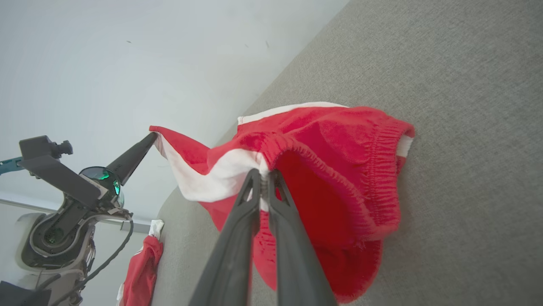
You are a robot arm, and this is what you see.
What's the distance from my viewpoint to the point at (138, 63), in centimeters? roughly 48 centimeters
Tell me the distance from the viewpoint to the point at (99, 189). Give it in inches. roughly 9 inches
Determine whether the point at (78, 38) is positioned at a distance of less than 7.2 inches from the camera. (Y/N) N
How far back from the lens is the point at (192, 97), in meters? roughly 0.56 meters
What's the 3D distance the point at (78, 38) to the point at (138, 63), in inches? roughly 5 inches
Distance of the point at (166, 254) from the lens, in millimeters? roughly 454 millimeters
